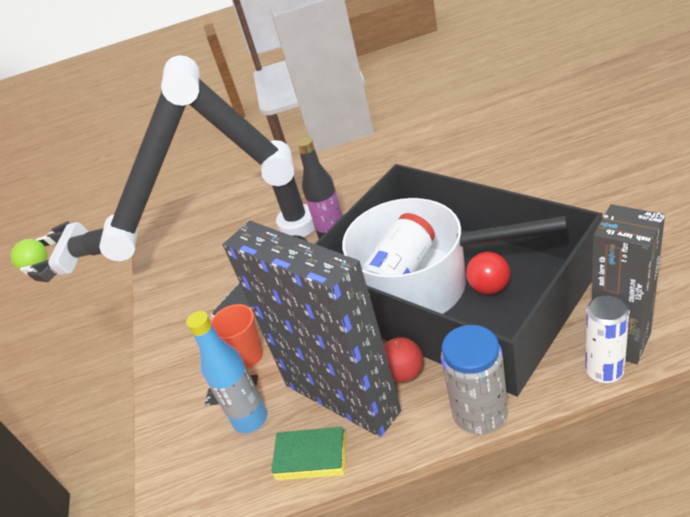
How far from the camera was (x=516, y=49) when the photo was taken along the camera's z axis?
3.564 metres

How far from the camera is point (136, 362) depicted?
3.966ft

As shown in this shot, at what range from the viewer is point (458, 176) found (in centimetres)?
140.9

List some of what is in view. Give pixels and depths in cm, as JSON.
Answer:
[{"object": "bottle", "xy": [227, 377], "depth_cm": 95.2}]

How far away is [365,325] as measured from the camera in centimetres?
85.6

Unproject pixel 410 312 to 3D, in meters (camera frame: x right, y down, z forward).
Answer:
(0.098, 0.082, 1.012)

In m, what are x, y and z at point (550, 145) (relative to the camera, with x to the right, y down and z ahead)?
(0.437, -0.240, 1.419)

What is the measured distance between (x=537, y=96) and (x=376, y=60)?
2397 mm

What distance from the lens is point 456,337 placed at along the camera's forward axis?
35.06 inches

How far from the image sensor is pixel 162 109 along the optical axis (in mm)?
1156

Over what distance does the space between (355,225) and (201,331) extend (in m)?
0.382

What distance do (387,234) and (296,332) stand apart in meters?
0.290

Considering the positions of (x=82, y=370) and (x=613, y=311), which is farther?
(x=82, y=370)

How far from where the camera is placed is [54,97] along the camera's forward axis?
14.730ft

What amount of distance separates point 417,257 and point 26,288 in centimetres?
237.0

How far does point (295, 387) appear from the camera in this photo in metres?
1.065

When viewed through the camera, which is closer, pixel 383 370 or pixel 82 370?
pixel 383 370

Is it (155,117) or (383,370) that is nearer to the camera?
(383,370)
